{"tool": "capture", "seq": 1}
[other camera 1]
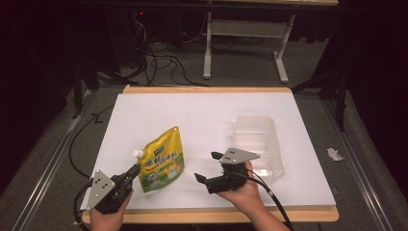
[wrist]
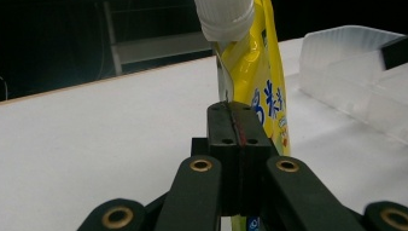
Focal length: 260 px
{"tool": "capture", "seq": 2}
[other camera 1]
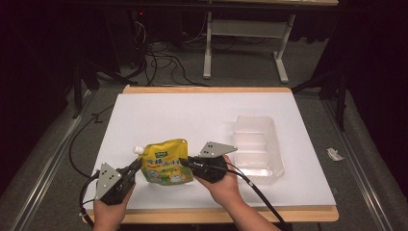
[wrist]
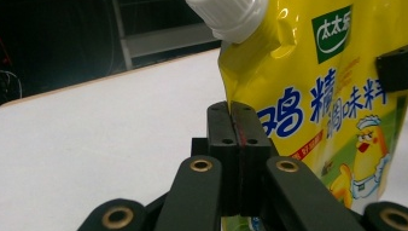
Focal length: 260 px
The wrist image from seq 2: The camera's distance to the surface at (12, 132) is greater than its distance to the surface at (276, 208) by 29.8 centimetres.
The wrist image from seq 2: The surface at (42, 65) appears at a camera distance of 161.1 centimetres.
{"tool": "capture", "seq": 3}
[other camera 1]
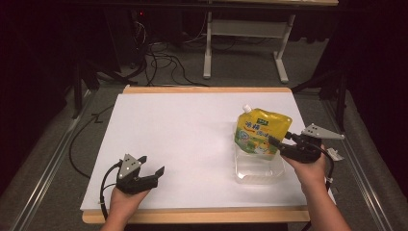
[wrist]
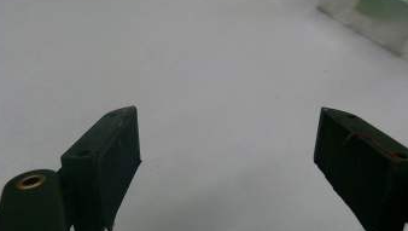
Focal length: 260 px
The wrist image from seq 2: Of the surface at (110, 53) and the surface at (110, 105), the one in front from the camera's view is the surface at (110, 105).
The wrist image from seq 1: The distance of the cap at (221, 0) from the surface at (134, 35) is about 171.4 centimetres.
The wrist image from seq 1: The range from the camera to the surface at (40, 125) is 38.3 centimetres.
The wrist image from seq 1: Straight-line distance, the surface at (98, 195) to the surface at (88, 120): 15.5 centimetres.
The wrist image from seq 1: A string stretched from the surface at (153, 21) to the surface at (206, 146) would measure 173.0 centimetres.
